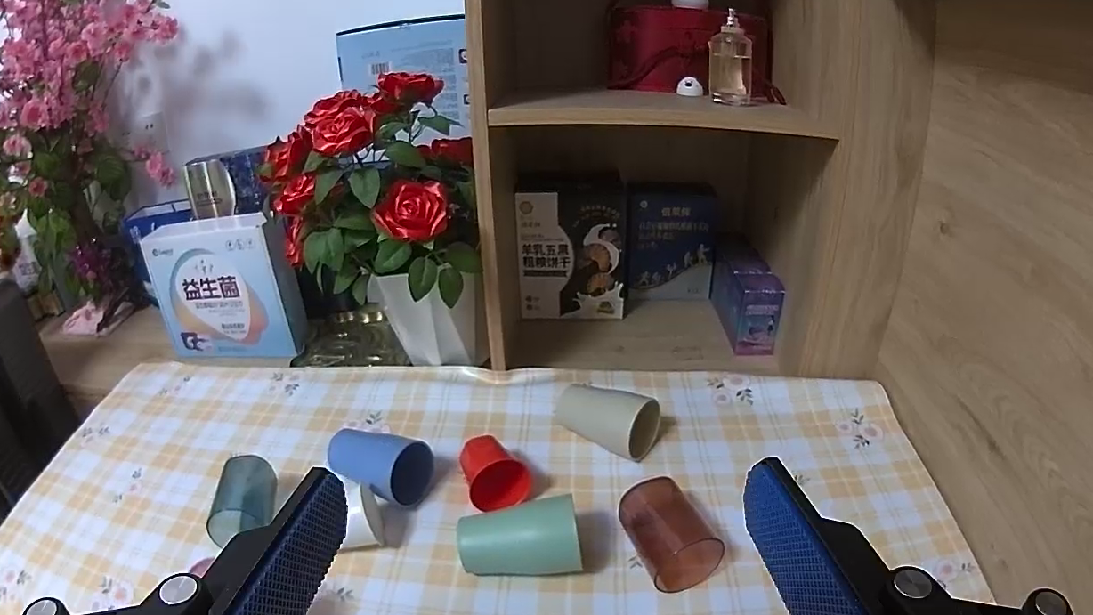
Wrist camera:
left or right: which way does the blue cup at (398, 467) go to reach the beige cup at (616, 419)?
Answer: Right
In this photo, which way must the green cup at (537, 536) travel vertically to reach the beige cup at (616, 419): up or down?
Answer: Up
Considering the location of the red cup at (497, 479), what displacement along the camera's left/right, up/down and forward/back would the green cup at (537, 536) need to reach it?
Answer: Left 4.1 centimetres, then up 2.4 centimetres, then forward 9.8 centimetres
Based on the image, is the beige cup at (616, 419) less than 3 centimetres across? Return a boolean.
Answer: False
